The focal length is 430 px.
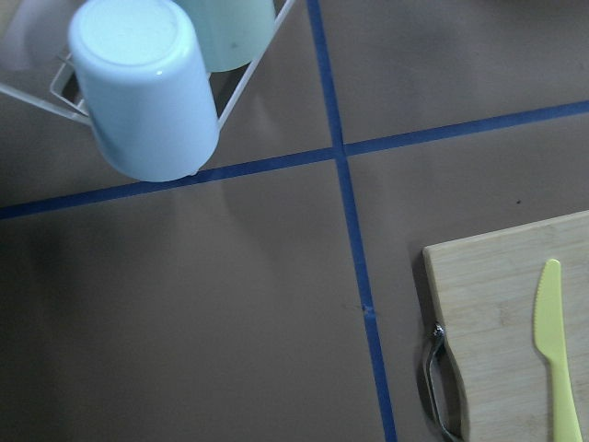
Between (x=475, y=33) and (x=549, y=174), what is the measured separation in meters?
0.130

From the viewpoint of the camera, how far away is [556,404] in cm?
34.0

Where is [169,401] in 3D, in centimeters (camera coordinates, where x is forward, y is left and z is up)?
(36.1, 10.6, -15.1)

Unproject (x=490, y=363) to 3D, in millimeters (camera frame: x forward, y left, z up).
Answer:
(342, -156, -112)

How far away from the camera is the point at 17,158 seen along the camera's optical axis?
1.175 feet

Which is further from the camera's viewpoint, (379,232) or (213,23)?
(379,232)

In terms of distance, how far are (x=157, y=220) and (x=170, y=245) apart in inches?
0.92

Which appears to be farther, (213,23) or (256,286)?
(256,286)

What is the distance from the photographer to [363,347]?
357 millimetres

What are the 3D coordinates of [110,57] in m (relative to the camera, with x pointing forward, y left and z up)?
(0.194, 0.083, 0.075)

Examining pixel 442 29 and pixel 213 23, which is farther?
pixel 442 29

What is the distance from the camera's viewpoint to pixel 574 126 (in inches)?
13.68

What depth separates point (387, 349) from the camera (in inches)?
14.02

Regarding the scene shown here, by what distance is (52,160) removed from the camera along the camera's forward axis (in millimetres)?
358

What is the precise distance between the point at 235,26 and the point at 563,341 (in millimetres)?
335

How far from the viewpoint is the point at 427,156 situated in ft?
1.152

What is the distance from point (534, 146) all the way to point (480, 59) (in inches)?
3.29

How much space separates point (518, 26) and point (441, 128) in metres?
0.103

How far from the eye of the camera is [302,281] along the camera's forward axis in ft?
1.169

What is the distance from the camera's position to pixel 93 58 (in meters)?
0.192

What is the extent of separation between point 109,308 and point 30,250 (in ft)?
0.274
